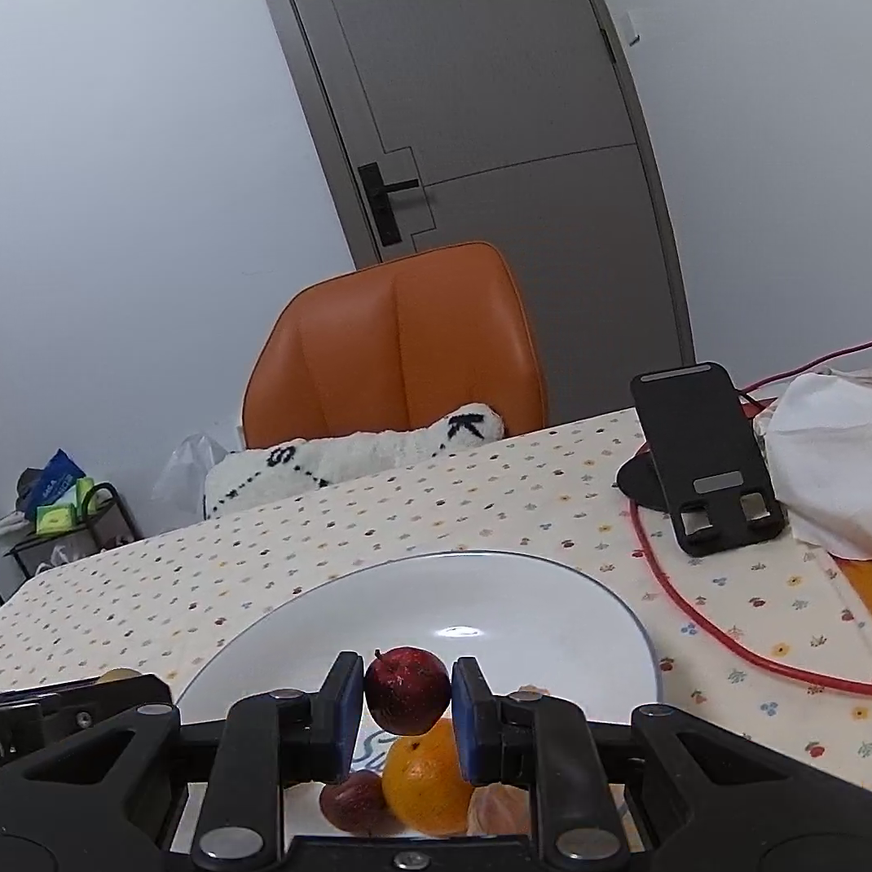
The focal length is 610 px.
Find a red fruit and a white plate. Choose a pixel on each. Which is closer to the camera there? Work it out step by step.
Red fruit: at (409, 689), depth: about 12.8 cm
White plate: at (536, 623), depth: about 26.3 cm
Compare the depths: 12.8 < 26.3
Closer: red fruit
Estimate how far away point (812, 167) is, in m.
0.729
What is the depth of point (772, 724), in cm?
19.5
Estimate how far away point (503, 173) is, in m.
1.433
